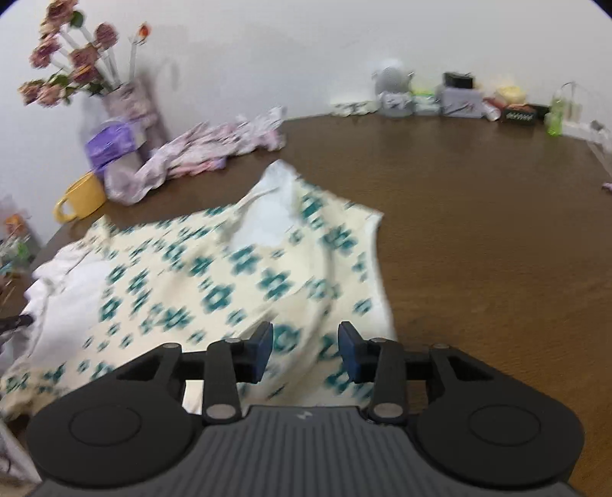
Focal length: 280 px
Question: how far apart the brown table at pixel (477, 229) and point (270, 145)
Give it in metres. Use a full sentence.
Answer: The direct distance between the brown table at pixel (477, 229) and point (270, 145) works out to 0.38 meters.

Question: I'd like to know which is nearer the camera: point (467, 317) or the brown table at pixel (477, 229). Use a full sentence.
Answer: Looking at point (467, 317) and the brown table at pixel (477, 229), what sits nearer the lens is point (467, 317).

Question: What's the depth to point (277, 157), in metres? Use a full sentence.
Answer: The distance from the camera to point (277, 157) is 0.47 meters.

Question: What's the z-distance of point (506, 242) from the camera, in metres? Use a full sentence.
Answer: Point (506, 242) sits 0.23 meters from the camera.

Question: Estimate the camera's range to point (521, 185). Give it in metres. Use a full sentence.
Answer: Measured from the camera, point (521, 185) is 0.29 meters away.

